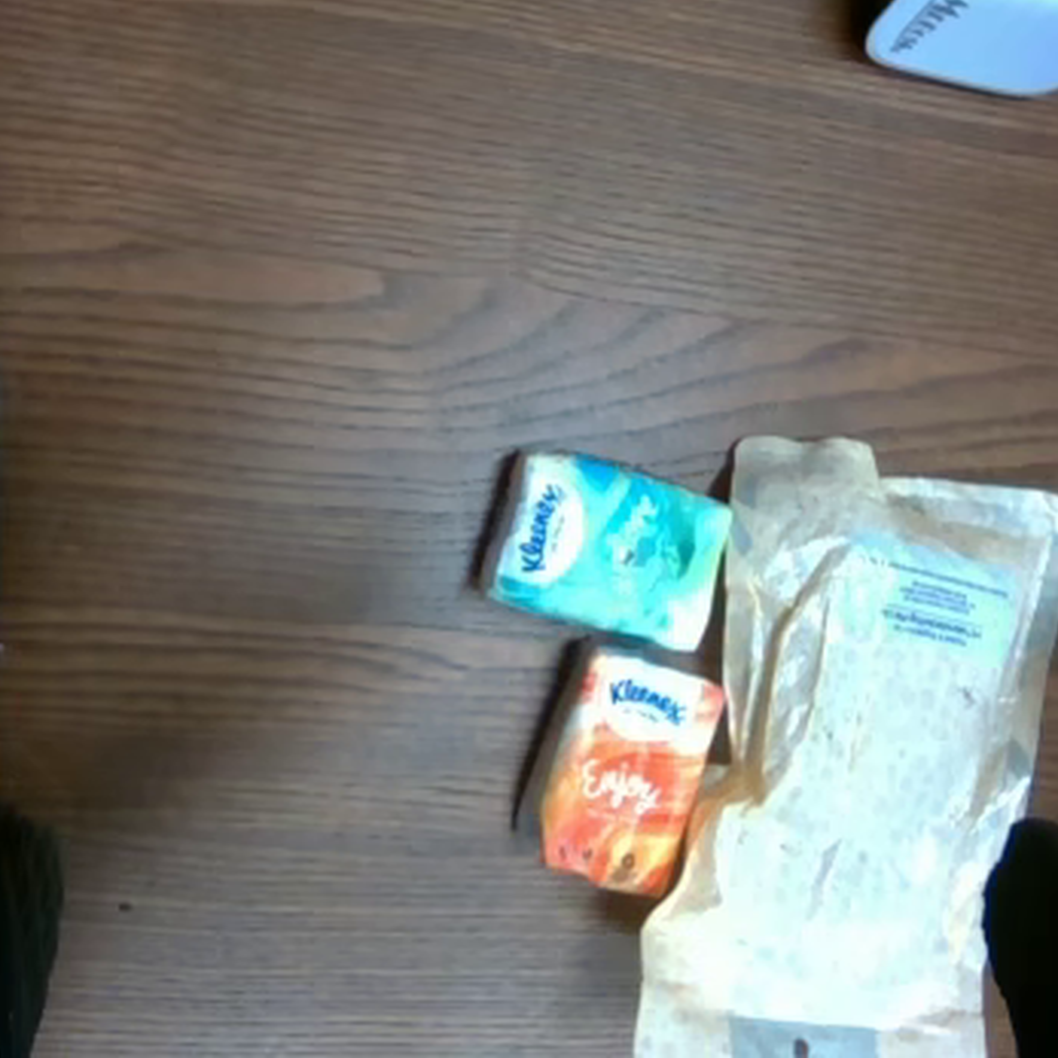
If each object's y is its pixel distance from the top edge of the image, which is nearer zero, the orange tissue pack @ [623, 769] or the scanner?
the scanner

If this photo were mirrored left-to-right, would the teal tissue pack @ [608, 547] then appear to the left of the scanner?
no

If a push sent the scanner sliding away from the teal tissue pack @ [608, 547], which direction would it head from the camera's viewpoint, right or left?
right

Which has less clearance from the photo's top edge, the teal tissue pack @ [608, 547] or the scanner?
the scanner

If a robot that mixes up left and right were told to grab the one on the left in this view, which of the orange tissue pack @ [623, 769] or the pouch would it grab?
the pouch

Imagine showing someone this image flipped left-to-right; which object would they see farther right, the orange tissue pack @ [623, 769] or the pouch?
the orange tissue pack

